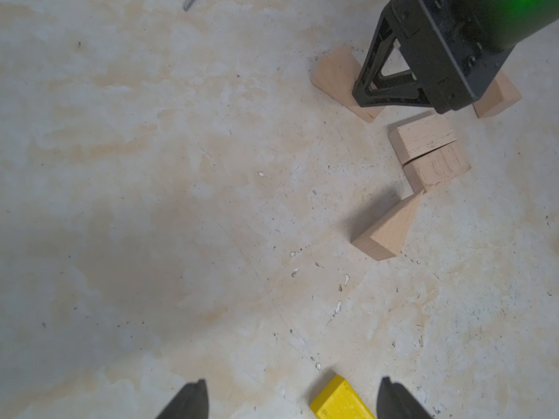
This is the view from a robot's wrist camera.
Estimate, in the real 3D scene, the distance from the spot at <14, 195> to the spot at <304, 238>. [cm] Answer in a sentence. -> I get 19.0 centimeters.
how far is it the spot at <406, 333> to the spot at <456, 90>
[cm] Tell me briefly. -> roughly 16.6 centimeters
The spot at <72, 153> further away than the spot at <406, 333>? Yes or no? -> no
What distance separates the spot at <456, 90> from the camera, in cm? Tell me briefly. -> 15.1 centimeters, roughly.
